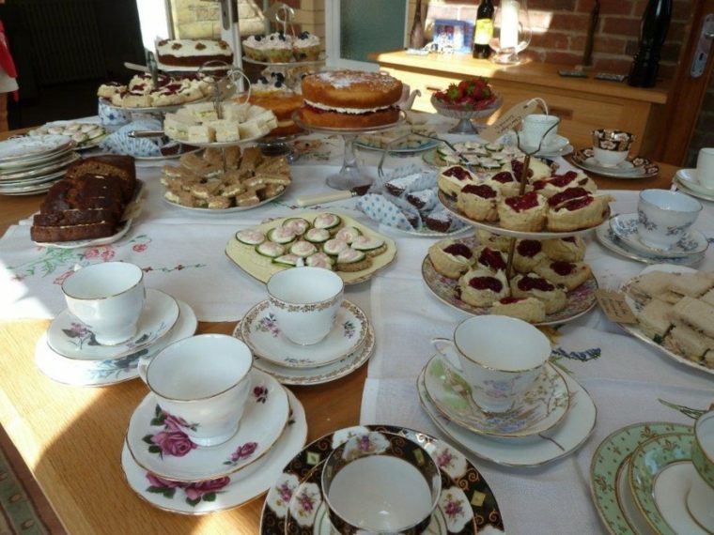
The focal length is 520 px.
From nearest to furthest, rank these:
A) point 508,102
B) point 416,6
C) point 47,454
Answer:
1. point 47,454
2. point 508,102
3. point 416,6

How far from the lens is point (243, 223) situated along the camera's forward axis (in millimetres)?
1296

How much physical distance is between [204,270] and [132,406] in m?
0.39

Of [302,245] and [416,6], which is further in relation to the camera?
[416,6]

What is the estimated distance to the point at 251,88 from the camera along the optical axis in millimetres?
1746

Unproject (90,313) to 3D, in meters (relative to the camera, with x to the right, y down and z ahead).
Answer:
(-0.40, 0.07, 0.79)

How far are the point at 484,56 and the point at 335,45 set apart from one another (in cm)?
146

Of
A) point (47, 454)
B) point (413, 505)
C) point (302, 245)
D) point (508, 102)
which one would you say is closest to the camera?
point (413, 505)

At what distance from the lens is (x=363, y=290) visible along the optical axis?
3.41 feet

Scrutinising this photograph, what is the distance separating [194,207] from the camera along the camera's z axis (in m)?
1.31

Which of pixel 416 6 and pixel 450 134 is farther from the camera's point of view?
pixel 416 6

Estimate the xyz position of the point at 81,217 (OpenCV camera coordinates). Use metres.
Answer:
(-0.60, -0.11, 1.14)

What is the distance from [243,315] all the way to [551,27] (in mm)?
2813

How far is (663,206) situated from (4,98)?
3540 mm

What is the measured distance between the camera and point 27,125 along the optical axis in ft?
15.8

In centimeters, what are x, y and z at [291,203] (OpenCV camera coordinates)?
(-18, -17, 141)

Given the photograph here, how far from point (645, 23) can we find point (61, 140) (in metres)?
2.52

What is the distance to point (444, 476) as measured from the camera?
1.89 ft

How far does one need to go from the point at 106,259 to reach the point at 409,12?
3.11 metres

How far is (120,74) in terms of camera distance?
704 cm

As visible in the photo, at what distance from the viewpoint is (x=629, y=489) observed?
58 centimetres

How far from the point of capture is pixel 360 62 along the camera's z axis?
4051mm

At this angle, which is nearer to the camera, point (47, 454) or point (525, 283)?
point (47, 454)
